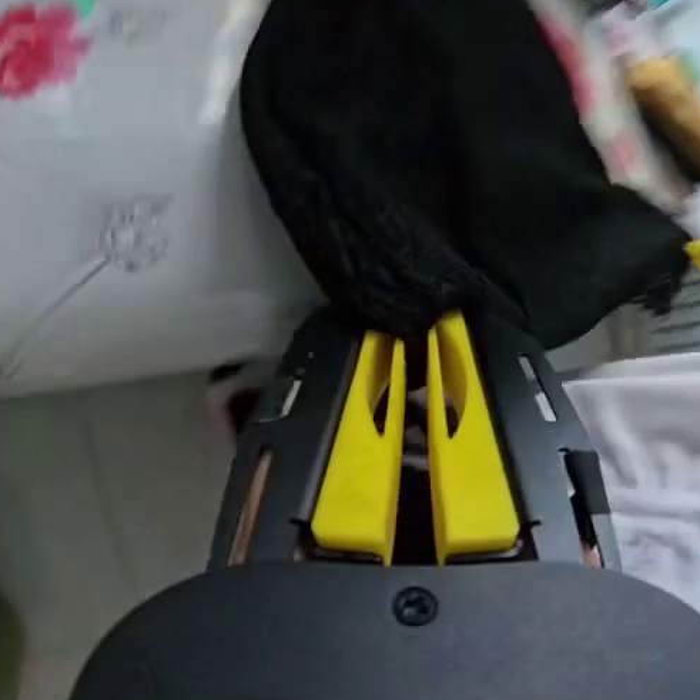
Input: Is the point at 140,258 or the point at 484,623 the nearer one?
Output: The point at 484,623
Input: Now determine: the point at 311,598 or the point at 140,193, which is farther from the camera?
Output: The point at 140,193
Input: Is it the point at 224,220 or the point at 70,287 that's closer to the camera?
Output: The point at 70,287
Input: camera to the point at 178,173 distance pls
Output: 8.5 inches
